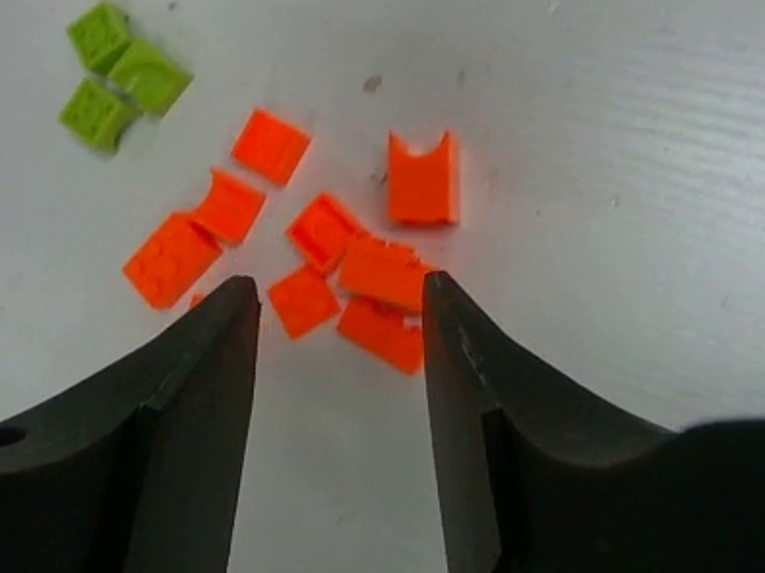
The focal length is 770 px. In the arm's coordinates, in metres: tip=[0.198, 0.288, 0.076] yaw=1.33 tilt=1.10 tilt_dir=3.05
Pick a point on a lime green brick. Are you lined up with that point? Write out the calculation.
Lime green brick: pixel (101, 39)
Spot straight below the gripper: (394, 302)
Error right in the image ≈ -0.086 m
Error up in the image ≈ 0.079 m
Image right, in the arm's axes = (cos(yaw), sin(yaw)) = (cos(1.33), sin(1.33)) = (0.238, 0.971)
Image up, in the arm's axes = (-sin(yaw), cos(yaw)) = (-0.971, 0.238)
Move = error right × image right + error up × image up = -0.086 × (0.238, 0.971) + 0.079 × (-0.971, 0.238) = (-0.097, -0.065) m
Goal = tip + move = (0.198, 0.288) + (-0.097, -0.065) = (0.101, 0.223) m
Length of the move = √((-0.097)² + (-0.065)²) = 0.117 m
Lined up (within 0.02 m)? 0.117 ≥ 0.02, so no
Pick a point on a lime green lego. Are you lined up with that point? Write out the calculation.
Lime green lego: pixel (97, 113)
Spot straight below the gripper: (394, 302)
Error right in the image ≈ -0.087 m
Error up in the image ≈ 0.057 m
Image right, in the arm's axes = (cos(yaw), sin(yaw)) = (cos(1.33), sin(1.33)) = (0.238, 0.971)
Image up, in the arm's axes = (-sin(yaw), cos(yaw)) = (-0.971, 0.238)
Move = error right × image right + error up × image up = -0.087 × (0.238, 0.971) + 0.057 × (-0.971, 0.238) = (-0.076, -0.071) m
Goal = tip + move = (0.198, 0.288) + (-0.076, -0.071) = (0.122, 0.217) m
Length of the move = √((-0.076)² + (-0.071)²) = 0.104 m
Lined up (within 0.02 m)? 0.104 ≥ 0.02, so no
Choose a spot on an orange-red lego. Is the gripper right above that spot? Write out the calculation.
Orange-red lego: pixel (179, 252)
Spot straight below the gripper: (394, 302)
Error right in the image ≈ -0.063 m
Error up in the image ≈ 0.016 m
Image right, in the arm's axes = (cos(yaw), sin(yaw)) = (cos(1.33), sin(1.33)) = (0.238, 0.971)
Image up, in the arm's axes = (-sin(yaw), cos(yaw)) = (-0.971, 0.238)
Move = error right × image right + error up × image up = -0.063 × (0.238, 0.971) + 0.016 × (-0.971, 0.238) = (-0.031, -0.057) m
Goal = tip + move = (0.198, 0.288) + (-0.031, -0.057) = (0.167, 0.231) m
Length of the move = √((-0.031)² + (-0.057)²) = 0.065 m
Lined up (within 0.02 m)? 0.065 ≥ 0.02, so no
